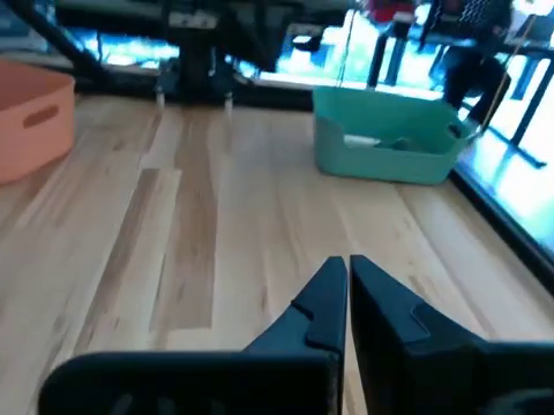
(1) is the point at (466,220) nearer to camera compared to the point at (95,54)
Yes or no?
Solution: Yes.
(2) Need to know if the point at (426,180) is further from the camera than the point at (47,99). Yes or no?
Solution: Yes.
(3) What's the range from the camera to the point at (85,73)?
Solution: 61.6 centimeters.
(4) How far off is the point at (483,244) from whoever took this picture?
Solution: 39.7 centimeters.
